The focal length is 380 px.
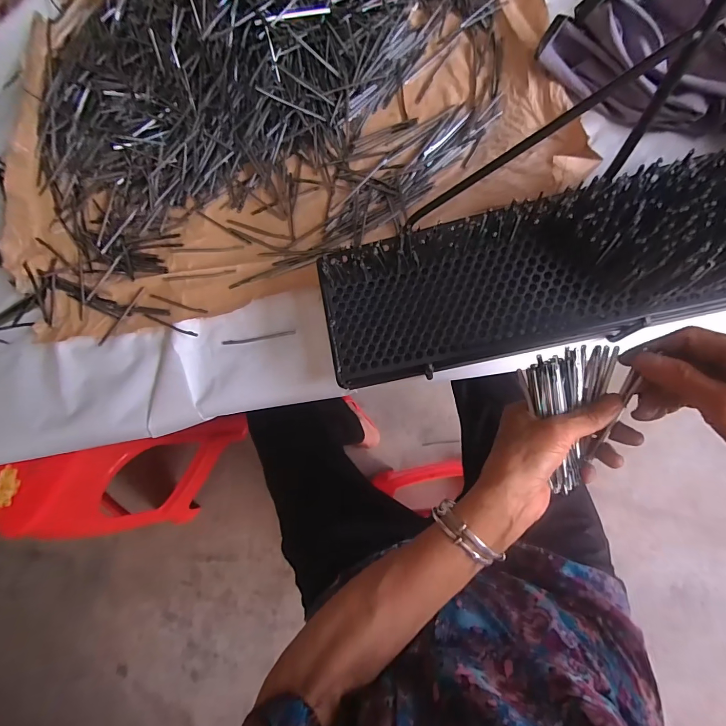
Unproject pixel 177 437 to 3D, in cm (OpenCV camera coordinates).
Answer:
(-43.6, 17.4, 90.0)

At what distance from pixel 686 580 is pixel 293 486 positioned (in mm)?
943

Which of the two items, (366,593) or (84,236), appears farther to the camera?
(84,236)

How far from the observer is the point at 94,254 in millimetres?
568

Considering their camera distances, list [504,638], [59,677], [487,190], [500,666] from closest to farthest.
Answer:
[500,666]
[504,638]
[487,190]
[59,677]

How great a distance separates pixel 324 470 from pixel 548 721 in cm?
43.6

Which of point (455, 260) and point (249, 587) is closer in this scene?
point (455, 260)

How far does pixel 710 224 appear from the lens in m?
0.319

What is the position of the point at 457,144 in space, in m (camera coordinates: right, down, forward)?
(0.124, -0.289, 0.508)

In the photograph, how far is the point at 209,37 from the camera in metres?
0.506

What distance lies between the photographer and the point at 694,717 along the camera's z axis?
0.819 m

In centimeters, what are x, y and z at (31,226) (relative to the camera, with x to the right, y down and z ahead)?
(-49.2, -20.3, 56.9)

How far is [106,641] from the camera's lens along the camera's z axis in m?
1.096

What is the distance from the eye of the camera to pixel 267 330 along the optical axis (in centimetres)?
51.9

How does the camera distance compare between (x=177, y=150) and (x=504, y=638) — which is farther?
(x=177, y=150)

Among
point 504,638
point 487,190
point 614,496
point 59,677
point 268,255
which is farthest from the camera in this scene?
point 59,677

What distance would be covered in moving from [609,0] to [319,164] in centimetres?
37.6

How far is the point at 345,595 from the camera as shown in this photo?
321mm

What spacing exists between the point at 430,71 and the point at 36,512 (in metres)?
0.983

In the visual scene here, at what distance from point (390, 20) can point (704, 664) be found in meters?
1.376

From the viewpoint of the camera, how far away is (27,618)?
3.763 ft

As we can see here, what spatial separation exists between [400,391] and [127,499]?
2.679ft

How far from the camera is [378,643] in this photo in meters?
0.303
